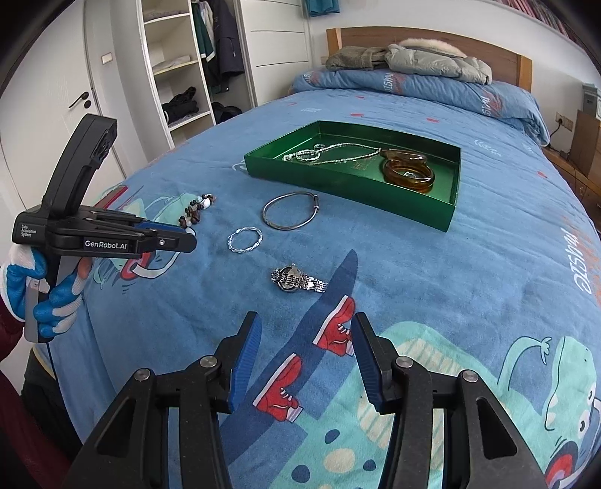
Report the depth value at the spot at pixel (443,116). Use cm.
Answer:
around 62.7 centimeters
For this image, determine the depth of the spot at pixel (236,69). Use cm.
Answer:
around 110.7 centimeters
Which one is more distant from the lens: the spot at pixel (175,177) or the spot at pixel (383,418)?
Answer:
the spot at pixel (175,177)
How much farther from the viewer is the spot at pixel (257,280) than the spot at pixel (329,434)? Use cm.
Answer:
around 9.1 centimeters
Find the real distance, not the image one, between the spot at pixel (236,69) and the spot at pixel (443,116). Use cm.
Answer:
around 130.3 centimeters
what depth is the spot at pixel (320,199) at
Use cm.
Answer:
around 27.5 centimeters
